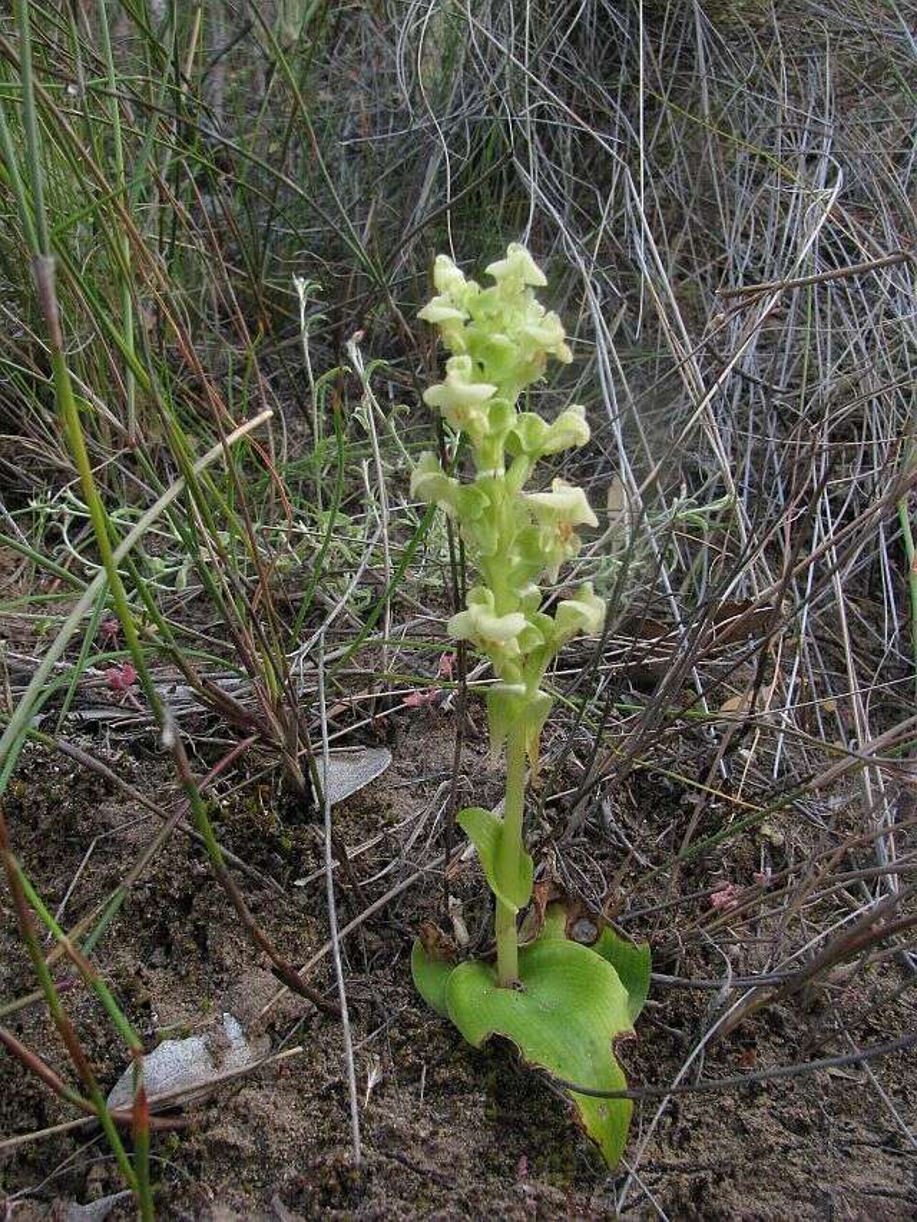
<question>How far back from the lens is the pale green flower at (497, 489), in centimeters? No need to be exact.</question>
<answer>28 centimeters</answer>
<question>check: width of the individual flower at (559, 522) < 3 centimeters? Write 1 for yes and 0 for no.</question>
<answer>1</answer>
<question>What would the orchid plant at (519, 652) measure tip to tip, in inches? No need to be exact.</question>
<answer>8 inches</answer>
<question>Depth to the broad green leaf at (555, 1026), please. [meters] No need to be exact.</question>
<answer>0.29 meters</answer>
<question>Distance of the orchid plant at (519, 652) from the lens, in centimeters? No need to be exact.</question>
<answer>28 centimeters</answer>
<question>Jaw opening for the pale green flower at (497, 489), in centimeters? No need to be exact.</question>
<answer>4 centimeters</answer>
